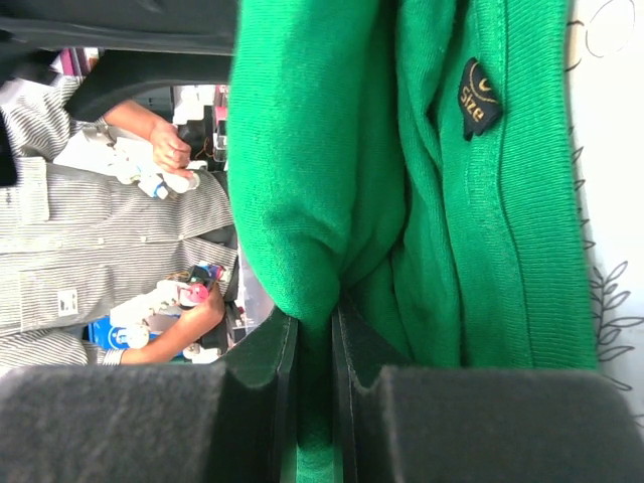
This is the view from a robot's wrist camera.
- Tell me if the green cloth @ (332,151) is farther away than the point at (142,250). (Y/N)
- N
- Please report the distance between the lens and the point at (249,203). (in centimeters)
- It's roughly 10.2 centimeters from the lens.
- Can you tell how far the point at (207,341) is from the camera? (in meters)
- The camera is 1.066 meters from the point at (207,341).
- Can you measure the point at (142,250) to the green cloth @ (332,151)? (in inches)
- My estimate is 40.1 inches.
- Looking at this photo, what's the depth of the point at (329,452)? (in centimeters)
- I'd say 11.5 centimeters.
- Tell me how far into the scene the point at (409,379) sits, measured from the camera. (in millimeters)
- It's 33 millimeters away.
